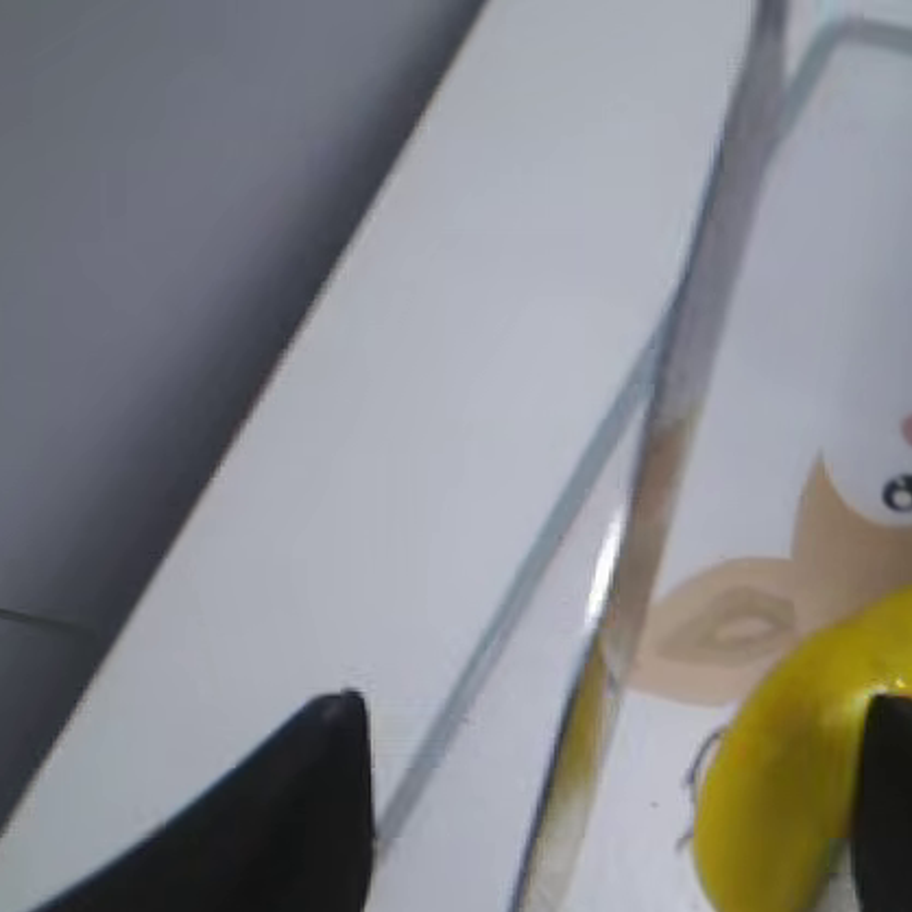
Panning which way, right or left, would be a mistake if you want the blade at column 660, row 502 centred in the shot? left
To put the blade at column 660, row 502 at the image centre by turning the camera, should the camera turn left or right? right
